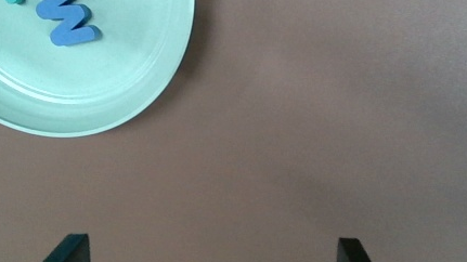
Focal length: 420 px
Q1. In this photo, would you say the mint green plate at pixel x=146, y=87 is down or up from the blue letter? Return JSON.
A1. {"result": "down"}

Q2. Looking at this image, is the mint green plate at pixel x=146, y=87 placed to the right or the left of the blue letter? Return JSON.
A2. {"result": "right"}

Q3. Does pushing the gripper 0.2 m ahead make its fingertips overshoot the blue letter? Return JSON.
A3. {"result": true}

